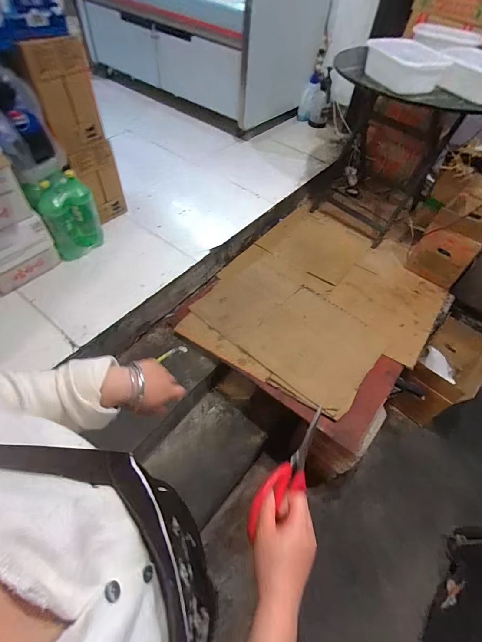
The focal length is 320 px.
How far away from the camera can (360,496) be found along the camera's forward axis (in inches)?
54.21

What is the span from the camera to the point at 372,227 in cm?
182.8

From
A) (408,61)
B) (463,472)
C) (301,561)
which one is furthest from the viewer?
(463,472)

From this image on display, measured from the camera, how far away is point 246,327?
1394 mm

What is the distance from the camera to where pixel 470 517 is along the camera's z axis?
1.342 metres

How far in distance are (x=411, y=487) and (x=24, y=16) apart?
2283 mm

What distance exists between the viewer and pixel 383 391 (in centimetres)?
123.8

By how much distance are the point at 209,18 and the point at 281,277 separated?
180.4cm

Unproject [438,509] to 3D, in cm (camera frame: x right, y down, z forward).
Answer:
(84.3, 80.6, 137.9)

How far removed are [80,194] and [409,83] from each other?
1.352m

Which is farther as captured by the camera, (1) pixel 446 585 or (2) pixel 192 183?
(2) pixel 192 183

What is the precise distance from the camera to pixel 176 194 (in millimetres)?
1790

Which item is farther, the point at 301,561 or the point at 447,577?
the point at 447,577

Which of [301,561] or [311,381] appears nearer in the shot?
[301,561]

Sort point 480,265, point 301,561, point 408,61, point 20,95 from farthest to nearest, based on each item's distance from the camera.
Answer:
point 480,265
point 408,61
point 20,95
point 301,561

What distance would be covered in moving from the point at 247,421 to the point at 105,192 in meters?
1.238

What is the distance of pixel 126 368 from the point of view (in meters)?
0.471

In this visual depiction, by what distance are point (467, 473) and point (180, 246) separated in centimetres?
169.1

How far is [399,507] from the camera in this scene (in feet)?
4.550

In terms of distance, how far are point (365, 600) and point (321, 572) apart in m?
0.159

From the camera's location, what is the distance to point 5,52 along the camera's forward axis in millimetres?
1015

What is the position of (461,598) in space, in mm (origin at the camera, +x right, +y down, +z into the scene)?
(743, 936, 1091)

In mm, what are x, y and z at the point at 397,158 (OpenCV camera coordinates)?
(969, -1001, 1998)
